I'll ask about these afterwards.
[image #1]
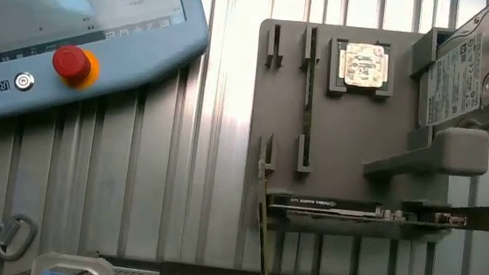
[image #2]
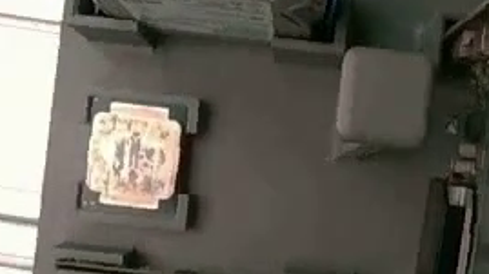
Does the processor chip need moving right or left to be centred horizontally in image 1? left
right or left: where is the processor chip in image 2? left
